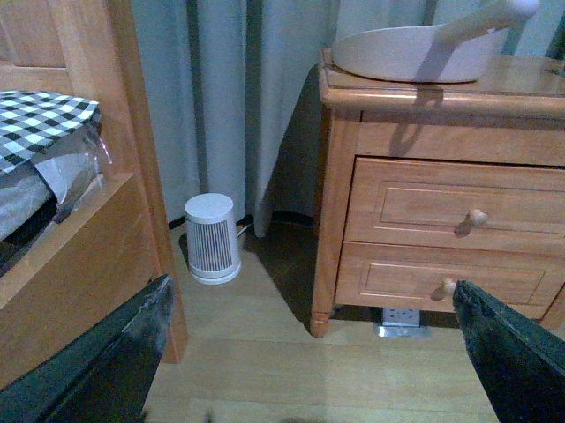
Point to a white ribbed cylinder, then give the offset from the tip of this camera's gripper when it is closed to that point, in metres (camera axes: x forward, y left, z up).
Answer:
(212, 240), offset (0.712, 0.169, -0.034)

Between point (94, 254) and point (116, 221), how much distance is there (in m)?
0.055

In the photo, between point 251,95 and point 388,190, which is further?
point 251,95

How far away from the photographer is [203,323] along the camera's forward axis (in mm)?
756

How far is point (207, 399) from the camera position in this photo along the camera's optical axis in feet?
2.022

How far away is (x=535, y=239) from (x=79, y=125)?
2.085ft

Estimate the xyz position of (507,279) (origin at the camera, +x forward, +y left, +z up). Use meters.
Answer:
(0.583, -0.376, -0.106)

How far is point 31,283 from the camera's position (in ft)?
0.886

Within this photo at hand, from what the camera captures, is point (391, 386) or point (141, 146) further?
point (391, 386)

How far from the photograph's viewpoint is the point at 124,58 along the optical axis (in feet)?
1.290

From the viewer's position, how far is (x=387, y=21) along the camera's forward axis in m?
0.645

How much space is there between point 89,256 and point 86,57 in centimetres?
21.5

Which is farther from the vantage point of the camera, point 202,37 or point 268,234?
point 268,234

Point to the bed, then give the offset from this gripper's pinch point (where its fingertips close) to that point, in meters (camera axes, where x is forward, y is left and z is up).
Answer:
(61, 273), offset (0.204, 0.202, -0.029)

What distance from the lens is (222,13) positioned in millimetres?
701

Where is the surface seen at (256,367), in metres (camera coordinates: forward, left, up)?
(0.671, 0.048, -0.289)

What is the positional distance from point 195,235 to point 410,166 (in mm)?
515

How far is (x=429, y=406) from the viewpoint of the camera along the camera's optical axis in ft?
1.987

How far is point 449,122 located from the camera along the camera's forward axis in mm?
455
